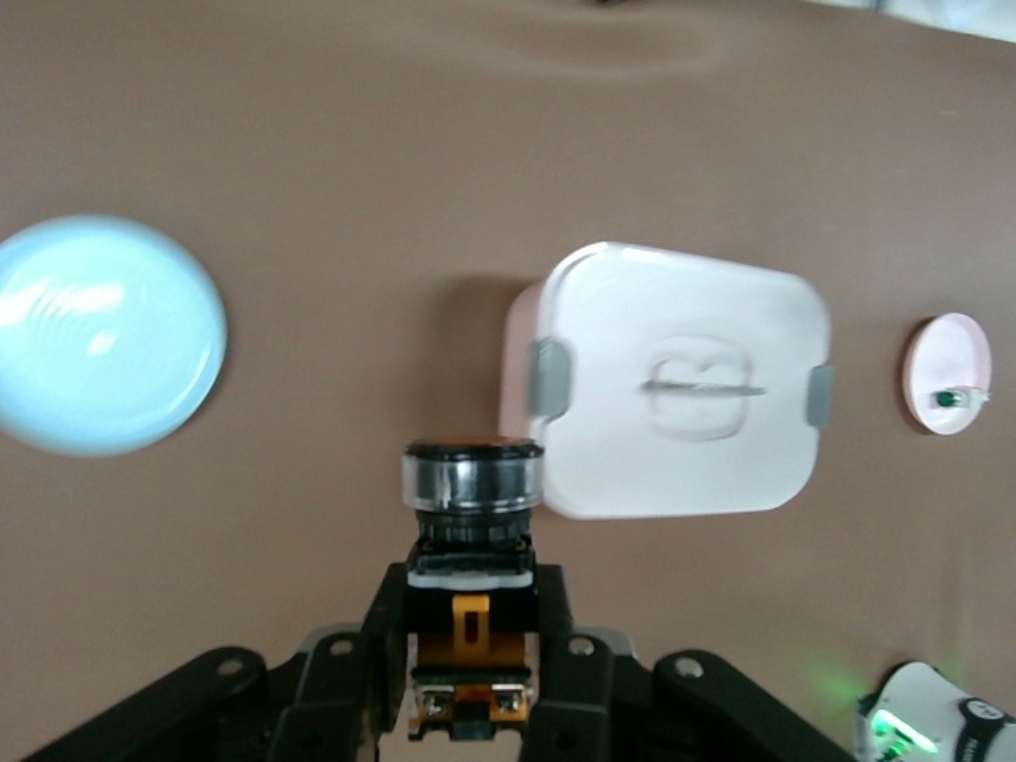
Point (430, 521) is 0.474 meters above the table.
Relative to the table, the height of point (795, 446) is 0.154 meters.
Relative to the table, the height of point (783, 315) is 0.152 meters.
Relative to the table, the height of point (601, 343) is 0.154 meters.
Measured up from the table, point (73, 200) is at 0.000 meters.
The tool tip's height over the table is 0.461 meters.
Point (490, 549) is 0.481 meters above the table.
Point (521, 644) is 0.489 meters above the table.
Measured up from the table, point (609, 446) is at 0.154 meters.
